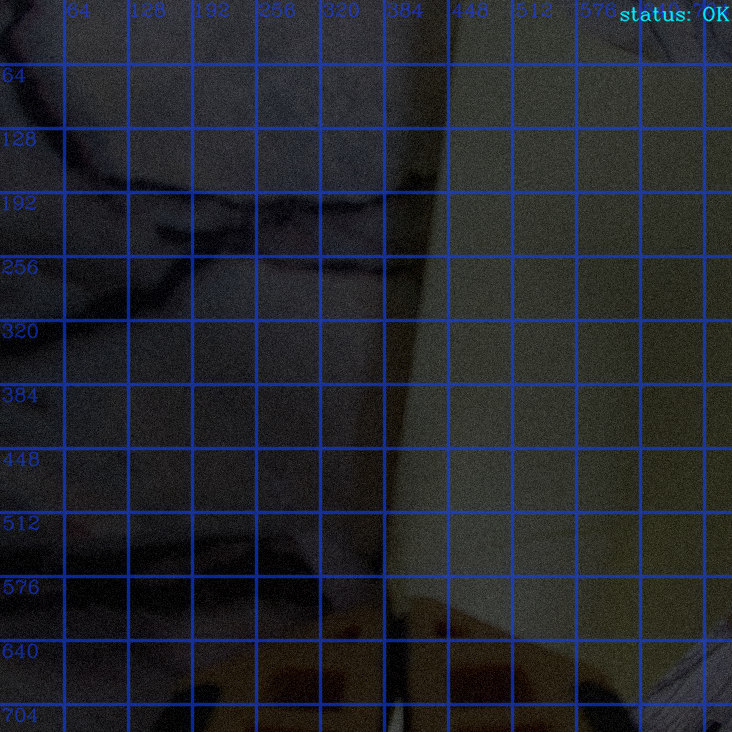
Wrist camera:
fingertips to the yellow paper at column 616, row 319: 7.4 cm
